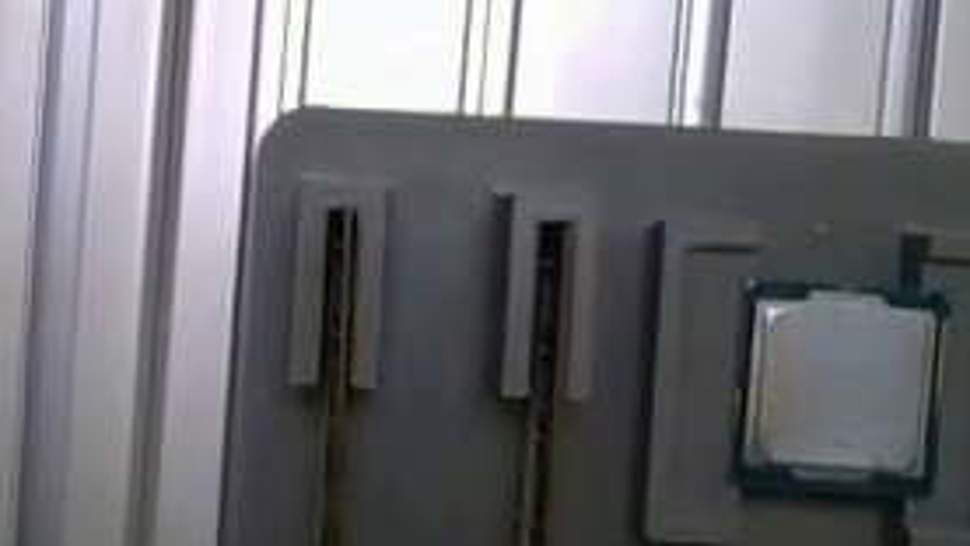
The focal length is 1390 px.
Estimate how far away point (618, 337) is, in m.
0.250
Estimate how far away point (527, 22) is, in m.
0.257
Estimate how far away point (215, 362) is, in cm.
26.1
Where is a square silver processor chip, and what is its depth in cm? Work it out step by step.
Position in the image: (838, 386)
Endpoints: (833, 492), (848, 290)
Size in the image = sqrt((848 - 833)^2 + (492 - 290)^2) = 203 px
Real size ≈ 3.6 cm
Distance = focal length * real size / size in the image = 1390 * 3.6 / 203 = 24.7 cm
